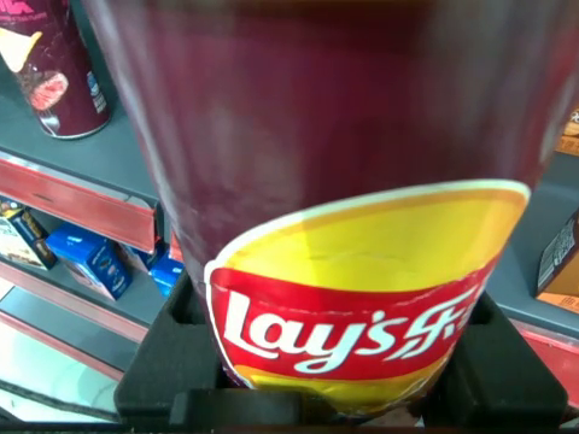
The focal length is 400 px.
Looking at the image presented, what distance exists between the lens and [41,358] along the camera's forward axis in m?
1.15

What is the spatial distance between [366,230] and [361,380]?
0.105 ft

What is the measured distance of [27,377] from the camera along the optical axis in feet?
3.69

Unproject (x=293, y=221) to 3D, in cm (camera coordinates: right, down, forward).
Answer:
(0.1, 0.1, 4.9)

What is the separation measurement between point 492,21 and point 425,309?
0.129 feet

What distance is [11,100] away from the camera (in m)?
0.42

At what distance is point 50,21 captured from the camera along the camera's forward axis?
30.1 cm

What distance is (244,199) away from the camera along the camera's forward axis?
4.9 centimetres

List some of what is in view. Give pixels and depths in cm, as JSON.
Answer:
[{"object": "shelved can", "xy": [37, 62], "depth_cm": 31.2}]

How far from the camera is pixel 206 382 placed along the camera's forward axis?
0.07 m

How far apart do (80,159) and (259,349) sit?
35.1cm

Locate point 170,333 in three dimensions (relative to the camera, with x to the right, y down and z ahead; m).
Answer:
(-0.025, 0.025, 0.083)

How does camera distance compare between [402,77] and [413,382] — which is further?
[413,382]

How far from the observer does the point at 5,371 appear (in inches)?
44.56

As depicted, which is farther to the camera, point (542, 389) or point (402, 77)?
point (542, 389)

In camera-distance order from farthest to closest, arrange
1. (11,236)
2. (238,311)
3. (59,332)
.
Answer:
(59,332) → (11,236) → (238,311)

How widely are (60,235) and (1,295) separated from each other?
0.81m

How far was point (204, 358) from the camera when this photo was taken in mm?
78
